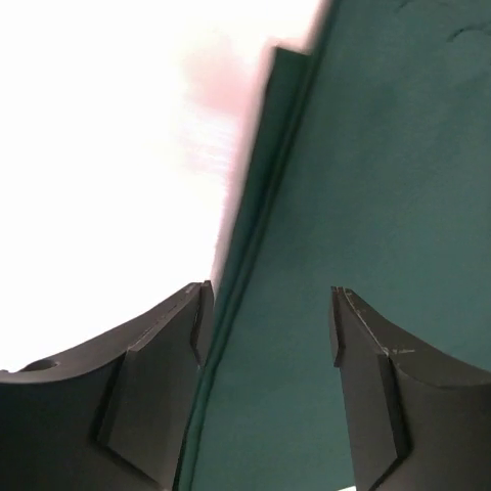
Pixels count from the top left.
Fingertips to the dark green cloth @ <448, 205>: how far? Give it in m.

0.134

